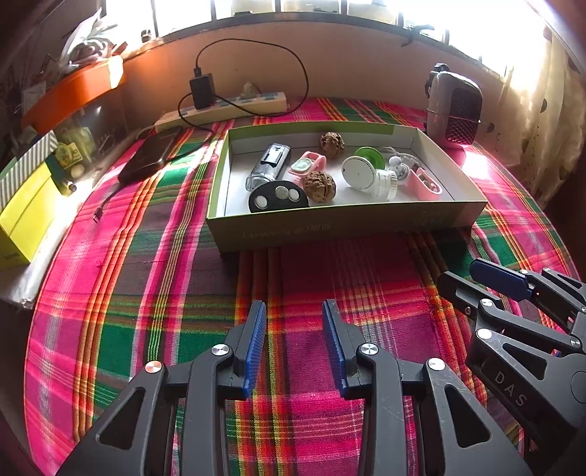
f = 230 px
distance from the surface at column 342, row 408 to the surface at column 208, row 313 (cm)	9.8
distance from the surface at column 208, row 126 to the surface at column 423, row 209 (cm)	35.9
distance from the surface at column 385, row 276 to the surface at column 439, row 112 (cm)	28.7
